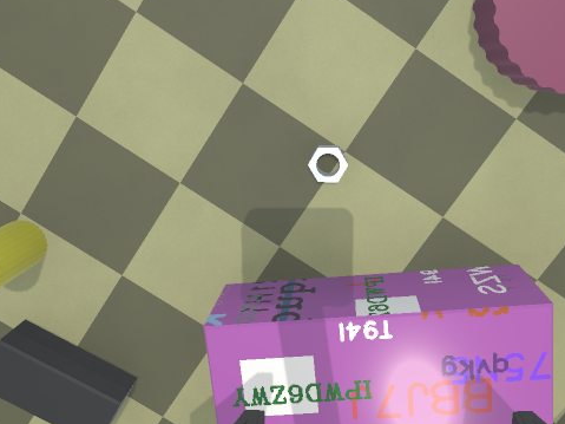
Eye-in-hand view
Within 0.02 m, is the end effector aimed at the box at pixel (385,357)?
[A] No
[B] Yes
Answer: [B]
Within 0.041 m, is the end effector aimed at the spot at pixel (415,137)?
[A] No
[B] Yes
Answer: [A]
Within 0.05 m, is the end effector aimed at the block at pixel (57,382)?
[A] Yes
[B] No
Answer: [B]
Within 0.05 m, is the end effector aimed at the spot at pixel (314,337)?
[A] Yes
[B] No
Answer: [A]
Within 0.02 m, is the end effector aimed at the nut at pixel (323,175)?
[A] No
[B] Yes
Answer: [A]
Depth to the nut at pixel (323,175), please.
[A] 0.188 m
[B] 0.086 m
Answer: [A]
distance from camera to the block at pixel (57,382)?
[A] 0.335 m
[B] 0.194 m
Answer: [B]
